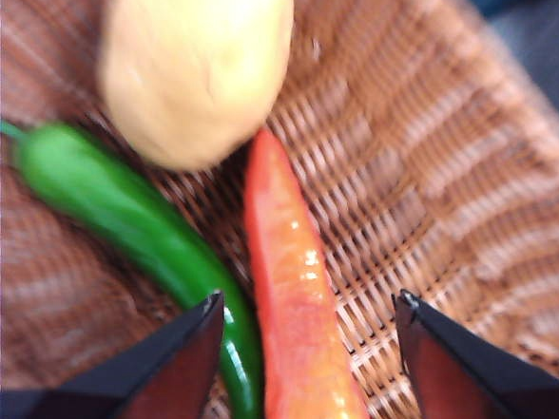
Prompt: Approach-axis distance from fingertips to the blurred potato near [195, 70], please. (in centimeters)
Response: Roughly 4.1 cm

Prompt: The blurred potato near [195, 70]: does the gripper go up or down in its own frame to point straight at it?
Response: Up

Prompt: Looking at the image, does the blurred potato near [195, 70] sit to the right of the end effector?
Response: No

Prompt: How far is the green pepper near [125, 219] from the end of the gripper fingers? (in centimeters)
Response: Roughly 8.1 cm

